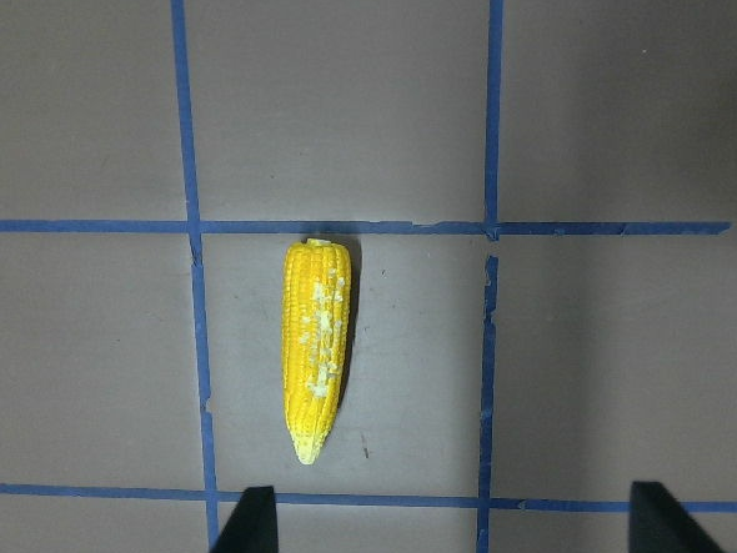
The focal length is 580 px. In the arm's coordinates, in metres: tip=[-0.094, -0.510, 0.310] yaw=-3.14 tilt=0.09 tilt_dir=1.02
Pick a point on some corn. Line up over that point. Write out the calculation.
Corn: pixel (317, 264)
Where the gripper would land: (437, 290)
Error right in the image ≈ -0.089 m
Error up in the image ≈ 0.027 m
Image right, in the arm's axes = (cos(yaw), sin(yaw)) = (cos(-3.14), sin(-3.14)) = (-1.000, -0.002)
Image up, in the arm's axes = (-sin(yaw), cos(yaw)) = (0.002, -1.000)
Move = error right · image right + error up · image up = -0.089 · (-1.000, -0.002) + 0.027 · (0.002, -1.000) = (0.089, -0.027) m
Goal = tip + move = (-0.094, -0.510) + (0.089, -0.027) = (-0.005, -0.537) m
Length of the move = √(0.089² + (-0.027)²) = 0.093 m
Lined up already (within 0.02 m)? 0.093 ≥ 0.02, so no
